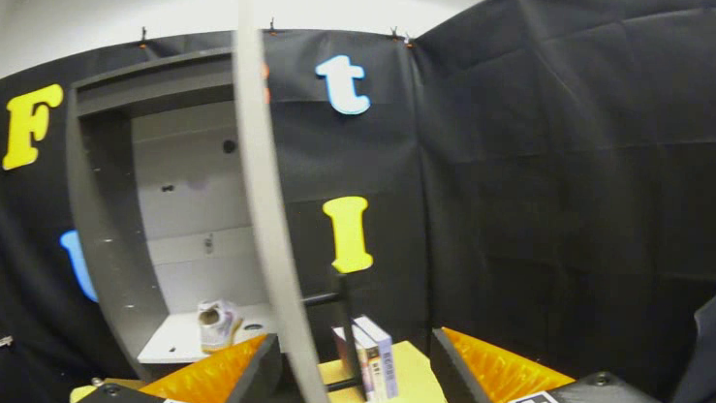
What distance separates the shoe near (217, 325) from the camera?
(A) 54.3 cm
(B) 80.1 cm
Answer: A
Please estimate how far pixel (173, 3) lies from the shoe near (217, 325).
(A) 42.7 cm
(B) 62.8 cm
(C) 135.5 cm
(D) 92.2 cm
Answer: C
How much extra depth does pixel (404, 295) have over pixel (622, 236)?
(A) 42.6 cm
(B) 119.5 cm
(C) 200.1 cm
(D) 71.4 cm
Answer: D
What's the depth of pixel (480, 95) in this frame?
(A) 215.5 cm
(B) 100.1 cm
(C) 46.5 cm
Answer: B
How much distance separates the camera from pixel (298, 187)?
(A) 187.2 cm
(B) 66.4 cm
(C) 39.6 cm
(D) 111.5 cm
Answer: D
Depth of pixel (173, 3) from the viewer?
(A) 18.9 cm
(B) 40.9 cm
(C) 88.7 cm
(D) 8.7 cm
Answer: C
